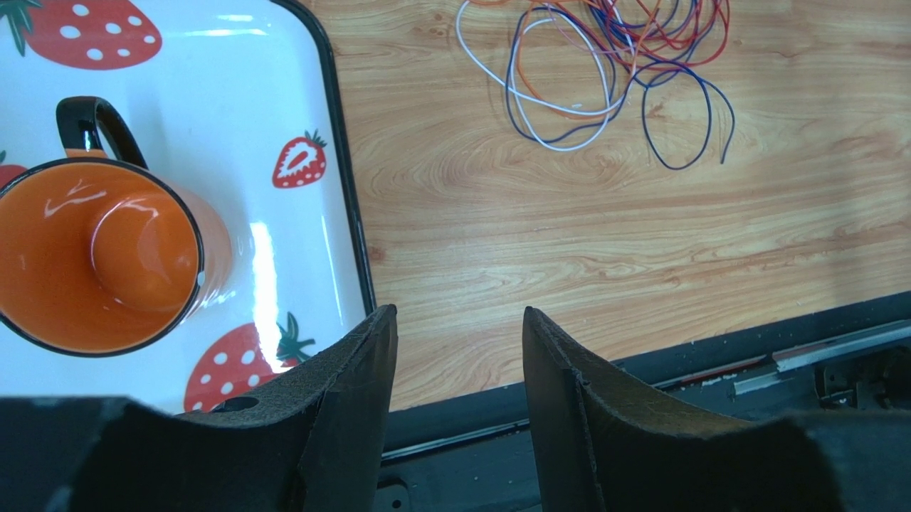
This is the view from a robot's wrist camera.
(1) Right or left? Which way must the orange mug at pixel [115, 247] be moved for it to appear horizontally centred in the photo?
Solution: right
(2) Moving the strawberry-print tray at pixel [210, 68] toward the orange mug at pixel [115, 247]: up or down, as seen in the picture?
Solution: down
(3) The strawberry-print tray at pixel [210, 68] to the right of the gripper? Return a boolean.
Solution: false
